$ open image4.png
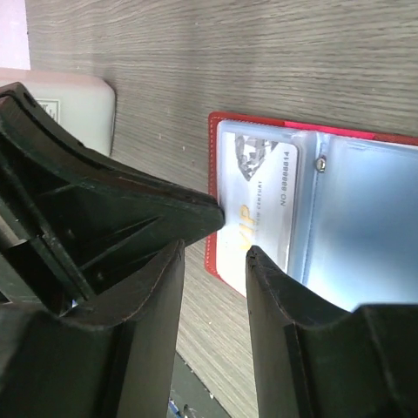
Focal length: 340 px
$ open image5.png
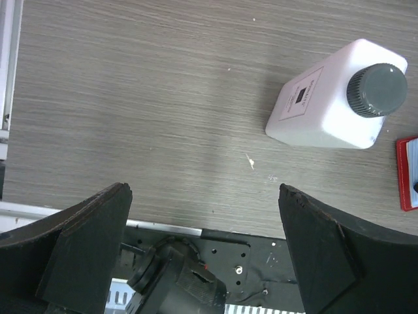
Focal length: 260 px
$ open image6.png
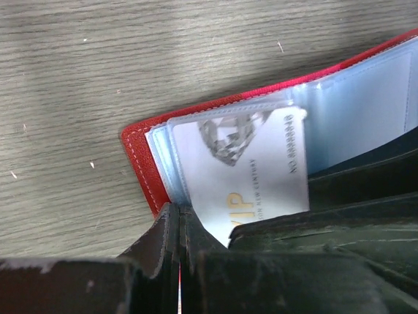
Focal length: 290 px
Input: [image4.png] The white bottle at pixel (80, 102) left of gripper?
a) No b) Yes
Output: b) Yes
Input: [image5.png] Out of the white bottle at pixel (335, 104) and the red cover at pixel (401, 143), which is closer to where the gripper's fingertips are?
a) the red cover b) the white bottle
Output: b) the white bottle
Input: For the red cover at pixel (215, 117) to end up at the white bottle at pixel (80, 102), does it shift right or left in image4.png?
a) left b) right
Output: a) left
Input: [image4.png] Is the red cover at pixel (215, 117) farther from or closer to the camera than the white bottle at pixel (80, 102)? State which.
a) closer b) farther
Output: a) closer
